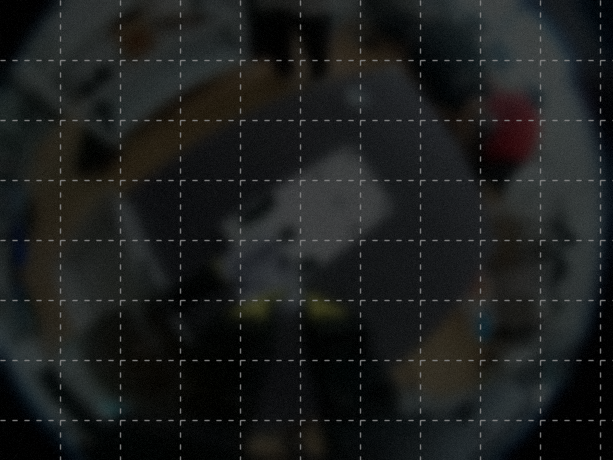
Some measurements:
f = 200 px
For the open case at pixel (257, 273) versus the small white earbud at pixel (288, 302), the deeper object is the open case.
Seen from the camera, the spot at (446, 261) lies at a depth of 39.0 cm.
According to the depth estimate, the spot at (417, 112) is 43.7 cm from the camera.
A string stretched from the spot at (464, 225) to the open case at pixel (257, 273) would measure 55.9 cm.
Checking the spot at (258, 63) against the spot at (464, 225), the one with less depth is the spot at (464, 225).
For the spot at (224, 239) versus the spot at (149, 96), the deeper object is the spot at (149, 96).
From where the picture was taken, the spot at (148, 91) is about 96.3 cm away.
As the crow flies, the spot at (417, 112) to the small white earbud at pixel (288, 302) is 60.3 cm.
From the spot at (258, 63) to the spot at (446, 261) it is 175.1 cm.
